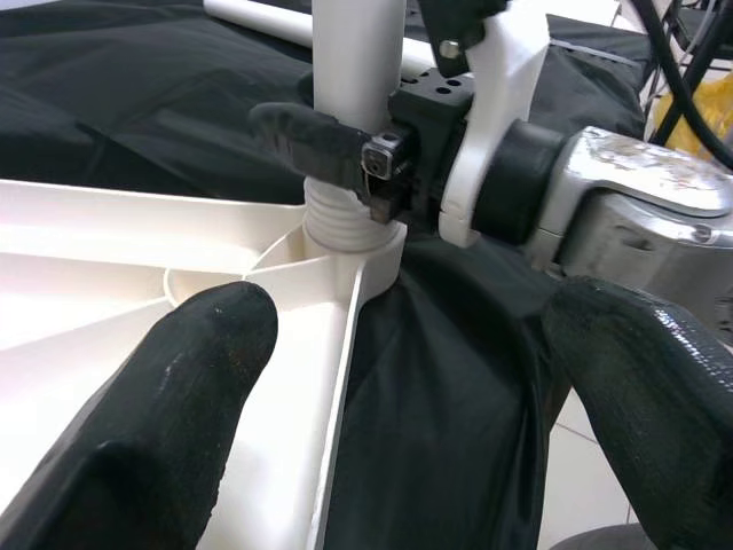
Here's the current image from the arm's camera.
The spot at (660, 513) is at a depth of seven centimetres.
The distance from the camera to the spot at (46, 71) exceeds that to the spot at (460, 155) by twenty centimetres.
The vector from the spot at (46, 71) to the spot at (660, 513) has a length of forty-six centimetres.
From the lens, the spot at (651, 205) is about fourteen centimetres away.
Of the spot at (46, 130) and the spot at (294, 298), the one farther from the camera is the spot at (46, 130).
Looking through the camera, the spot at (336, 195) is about twenty centimetres away.
